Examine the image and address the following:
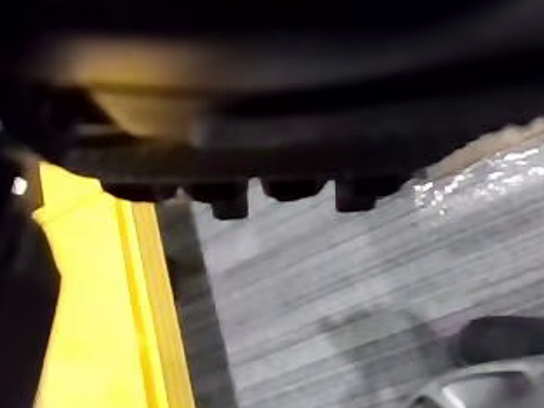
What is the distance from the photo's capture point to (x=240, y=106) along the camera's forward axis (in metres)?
0.056

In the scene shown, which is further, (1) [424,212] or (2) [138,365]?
(1) [424,212]

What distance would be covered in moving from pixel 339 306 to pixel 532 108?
23.18 inches

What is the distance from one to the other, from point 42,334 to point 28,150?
0.085ft

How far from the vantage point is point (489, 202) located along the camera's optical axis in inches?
24.13

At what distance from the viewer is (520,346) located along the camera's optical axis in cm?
49.1

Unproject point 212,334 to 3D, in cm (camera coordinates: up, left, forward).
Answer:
(-17.7, 7.8, 68.8)

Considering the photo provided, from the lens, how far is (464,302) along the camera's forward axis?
0.590 meters

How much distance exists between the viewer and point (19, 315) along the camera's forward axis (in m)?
0.060

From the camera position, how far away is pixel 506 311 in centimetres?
57.5

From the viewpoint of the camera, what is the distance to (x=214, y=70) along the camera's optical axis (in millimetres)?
52

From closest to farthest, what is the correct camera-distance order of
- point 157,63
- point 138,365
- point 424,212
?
point 157,63 < point 138,365 < point 424,212

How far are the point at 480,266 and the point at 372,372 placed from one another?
0.536 feet

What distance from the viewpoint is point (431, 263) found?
615mm

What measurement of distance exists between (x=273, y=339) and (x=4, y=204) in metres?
0.625

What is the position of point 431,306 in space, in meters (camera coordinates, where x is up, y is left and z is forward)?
(-0.117, -0.177, 0.601)

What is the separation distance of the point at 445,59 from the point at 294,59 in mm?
15

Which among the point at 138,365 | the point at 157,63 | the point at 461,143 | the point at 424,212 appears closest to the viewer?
the point at 157,63

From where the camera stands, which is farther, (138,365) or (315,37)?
(138,365)

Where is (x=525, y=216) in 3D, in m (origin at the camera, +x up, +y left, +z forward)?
(-0.017, -0.264, 0.597)

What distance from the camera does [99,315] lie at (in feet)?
1.697

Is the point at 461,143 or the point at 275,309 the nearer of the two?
the point at 461,143
